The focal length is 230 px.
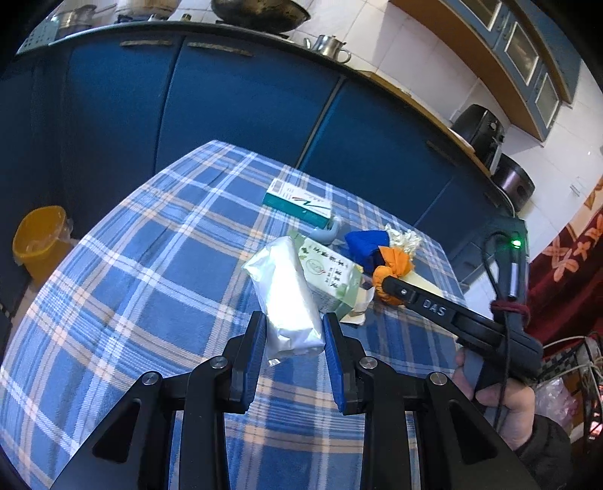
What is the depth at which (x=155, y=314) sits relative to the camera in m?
0.145

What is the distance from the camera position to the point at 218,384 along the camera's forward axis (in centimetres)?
6.6

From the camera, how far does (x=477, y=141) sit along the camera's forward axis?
0.672m

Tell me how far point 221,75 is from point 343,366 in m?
0.570

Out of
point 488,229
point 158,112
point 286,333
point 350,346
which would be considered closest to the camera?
point 350,346

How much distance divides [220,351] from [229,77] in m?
0.533

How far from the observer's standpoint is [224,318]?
0.170 m

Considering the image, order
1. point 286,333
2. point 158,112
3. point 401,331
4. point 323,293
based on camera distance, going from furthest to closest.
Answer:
point 158,112 > point 401,331 > point 323,293 > point 286,333

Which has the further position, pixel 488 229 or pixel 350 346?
pixel 488 229

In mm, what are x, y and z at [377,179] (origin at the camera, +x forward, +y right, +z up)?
(617, 232, 225)

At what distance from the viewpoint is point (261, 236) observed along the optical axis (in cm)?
25.2

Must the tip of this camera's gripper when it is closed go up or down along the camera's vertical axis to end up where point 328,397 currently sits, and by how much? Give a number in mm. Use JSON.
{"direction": "down", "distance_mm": 73}

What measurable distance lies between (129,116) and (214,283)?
555 millimetres

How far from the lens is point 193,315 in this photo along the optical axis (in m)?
0.160

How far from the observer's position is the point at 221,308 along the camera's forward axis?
0.572ft

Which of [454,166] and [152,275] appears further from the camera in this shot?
[454,166]

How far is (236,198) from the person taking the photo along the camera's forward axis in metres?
0.283

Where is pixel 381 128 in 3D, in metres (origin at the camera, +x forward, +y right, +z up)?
(0.504, 0.219, 0.332)

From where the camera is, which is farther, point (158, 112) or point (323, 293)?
point (158, 112)

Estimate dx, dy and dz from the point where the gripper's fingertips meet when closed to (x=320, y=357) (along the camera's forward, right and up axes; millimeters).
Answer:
(48, 20, -47)

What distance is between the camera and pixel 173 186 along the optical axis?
0.251 meters

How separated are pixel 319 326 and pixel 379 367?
4.5 cm

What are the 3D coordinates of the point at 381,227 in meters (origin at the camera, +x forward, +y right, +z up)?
(0.398, 0.154, 0.055)

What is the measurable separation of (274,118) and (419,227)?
617 mm

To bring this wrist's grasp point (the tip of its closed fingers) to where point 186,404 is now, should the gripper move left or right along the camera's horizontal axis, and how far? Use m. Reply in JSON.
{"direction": "left", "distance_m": 0.031}

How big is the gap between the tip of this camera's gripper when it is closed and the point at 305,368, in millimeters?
63

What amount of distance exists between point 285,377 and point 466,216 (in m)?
0.937
